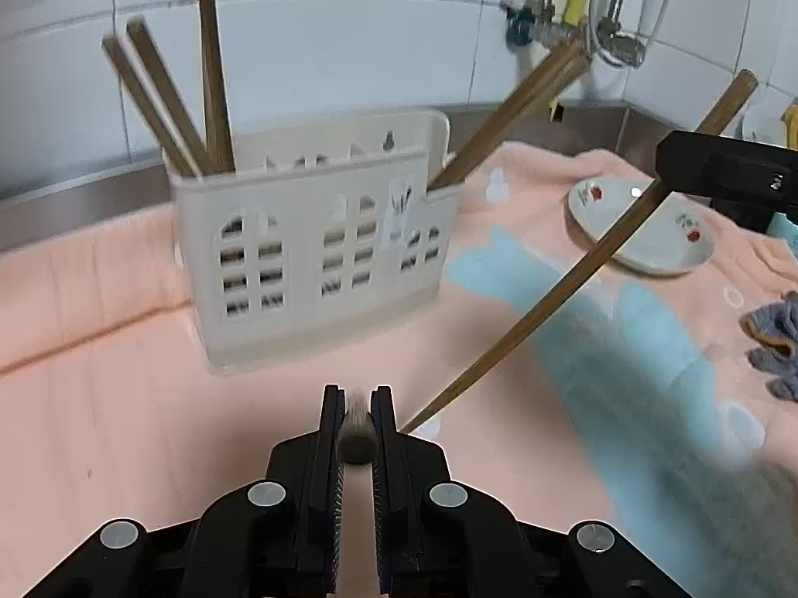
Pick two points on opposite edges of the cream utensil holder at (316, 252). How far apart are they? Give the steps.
Real span: about 15.4 cm
Opposite edges: (301, 122), (338, 342)
Span in pixels = sqrt((338 - 301)^2 + (342 - 122)^2) = 223 px
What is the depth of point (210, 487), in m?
0.24
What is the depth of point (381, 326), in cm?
35.5
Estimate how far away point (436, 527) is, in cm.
7.5
